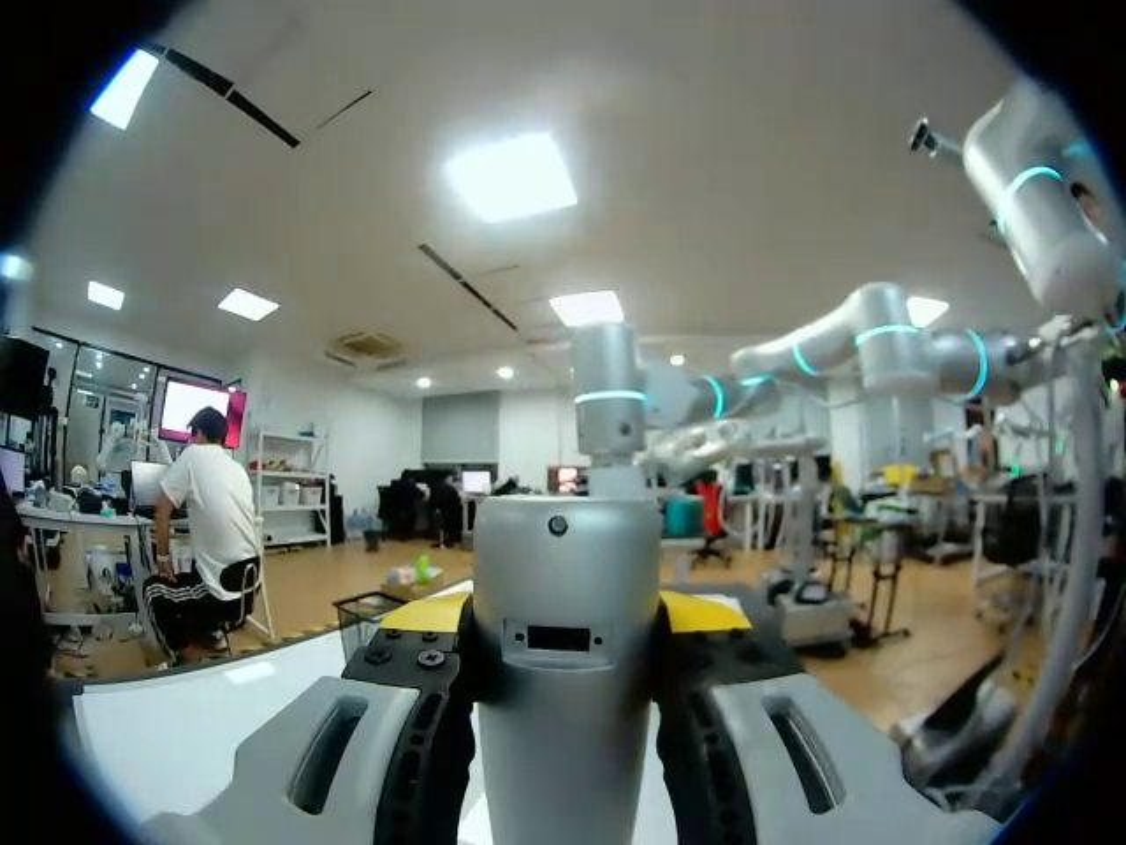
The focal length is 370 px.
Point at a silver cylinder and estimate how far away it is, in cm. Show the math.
Location: (604, 351)
Endpoints: (606, 324), (612, 461)
Size in the image = √((612 − 606)² + (461 − 324)²) = 137 px
Real size ≈ 18.9 cm
Distance = focal length × real size ÷ size in the image = 370 × 18.9 ÷ 137 = 51.0 cm
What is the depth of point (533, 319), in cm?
367.0
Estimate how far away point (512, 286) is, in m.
2.978
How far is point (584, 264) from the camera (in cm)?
269.2
